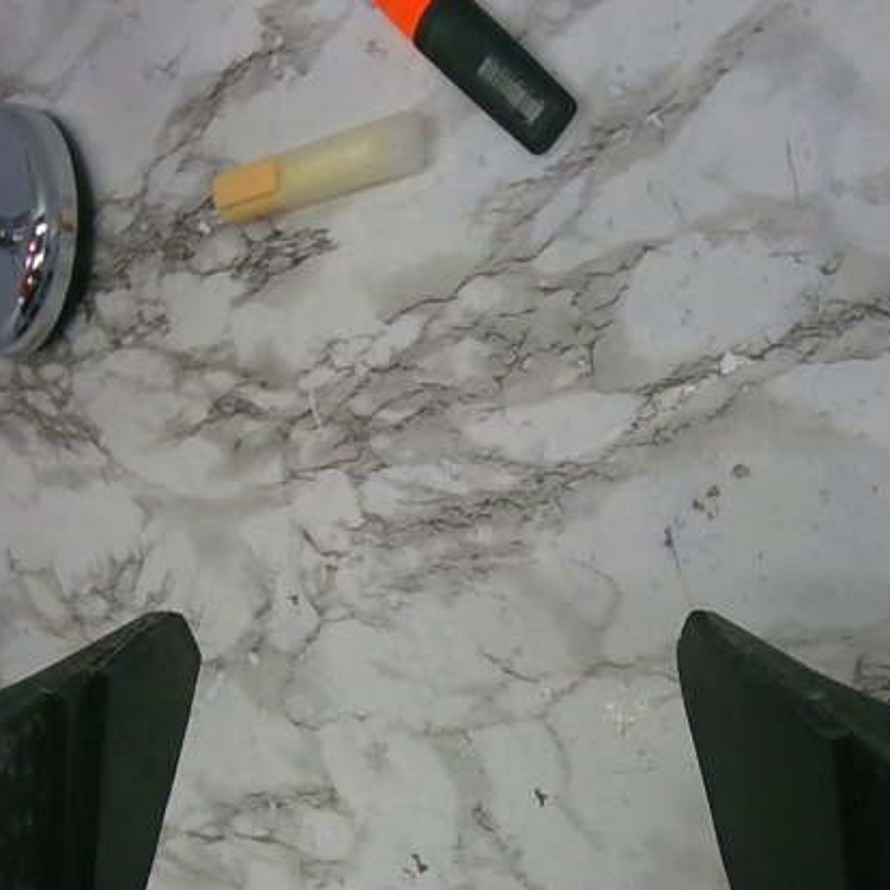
Question: Which edge should a side-to-side scan start from, left or right, if the marker located at <454, 33> is meant to come after the marble located at <774, 355>?
Answer: right

Question: If the image were wrongly displayed as its mirror image, which way would one look from the marker located at <454, 33> to find the marble located at <774, 355>, left or right?
Answer: left

